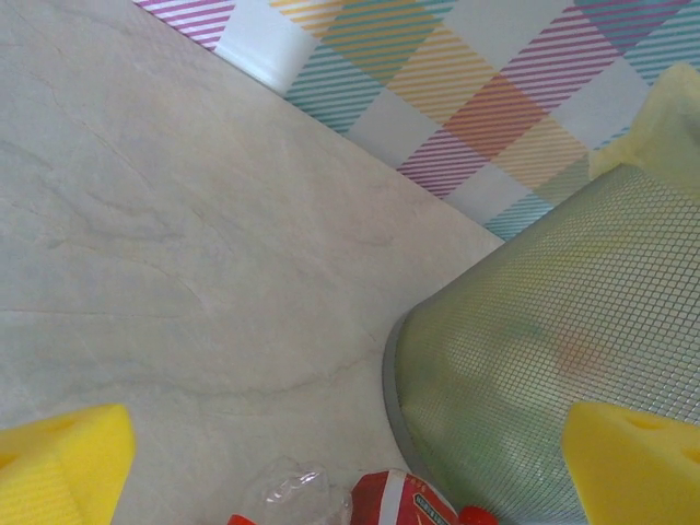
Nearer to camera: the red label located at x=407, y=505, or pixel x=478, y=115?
the red label located at x=407, y=505
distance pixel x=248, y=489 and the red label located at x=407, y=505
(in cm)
10.0cm
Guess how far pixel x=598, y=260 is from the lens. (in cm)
25.7cm
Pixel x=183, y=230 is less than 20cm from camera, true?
no
